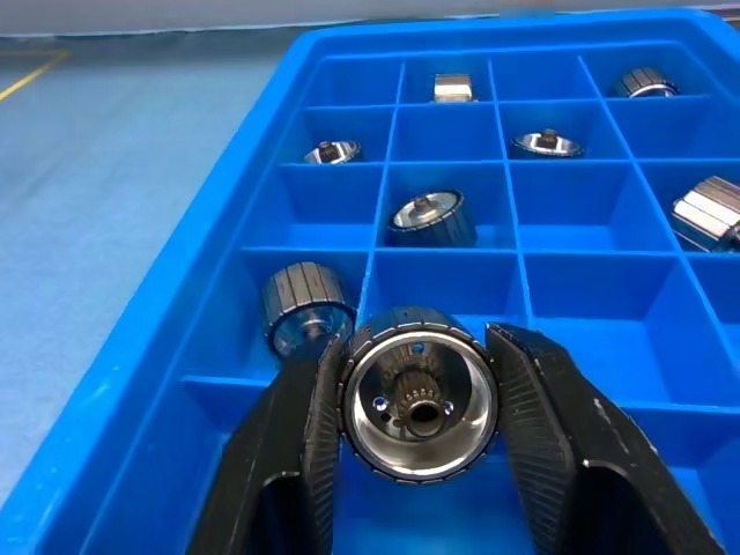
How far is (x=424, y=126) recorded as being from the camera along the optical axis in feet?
0.758

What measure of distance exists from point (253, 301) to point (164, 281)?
4.7 cm

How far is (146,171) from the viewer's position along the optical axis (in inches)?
11.17

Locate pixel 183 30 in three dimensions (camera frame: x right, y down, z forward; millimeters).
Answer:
(-188, -249, 450)

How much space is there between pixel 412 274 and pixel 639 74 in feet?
0.571

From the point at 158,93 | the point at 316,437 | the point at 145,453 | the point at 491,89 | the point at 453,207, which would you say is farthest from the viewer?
the point at 158,93

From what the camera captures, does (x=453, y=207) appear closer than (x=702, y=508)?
No

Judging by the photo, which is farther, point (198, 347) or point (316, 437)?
point (198, 347)

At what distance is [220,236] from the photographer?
15.3 centimetres

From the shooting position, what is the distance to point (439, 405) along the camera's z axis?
0.315ft

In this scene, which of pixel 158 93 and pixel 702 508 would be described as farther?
pixel 158 93

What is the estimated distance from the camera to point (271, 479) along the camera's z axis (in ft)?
0.205

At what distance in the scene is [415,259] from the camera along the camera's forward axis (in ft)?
0.525

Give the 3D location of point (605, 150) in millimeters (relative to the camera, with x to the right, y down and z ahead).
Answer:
(106, -58, 205)

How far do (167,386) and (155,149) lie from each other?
233mm

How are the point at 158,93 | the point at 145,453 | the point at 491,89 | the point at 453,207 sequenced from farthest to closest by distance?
the point at 158,93
the point at 491,89
the point at 453,207
the point at 145,453

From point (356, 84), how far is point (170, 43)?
26.8 cm

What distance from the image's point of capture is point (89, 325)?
0.656 feet

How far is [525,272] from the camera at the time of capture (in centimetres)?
14.5

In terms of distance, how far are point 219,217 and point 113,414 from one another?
7.3 cm

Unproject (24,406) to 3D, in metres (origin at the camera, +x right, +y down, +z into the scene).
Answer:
(-0.134, 0.049, 0.174)

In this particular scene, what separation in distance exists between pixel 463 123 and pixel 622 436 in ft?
0.625

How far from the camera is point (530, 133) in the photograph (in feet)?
0.739
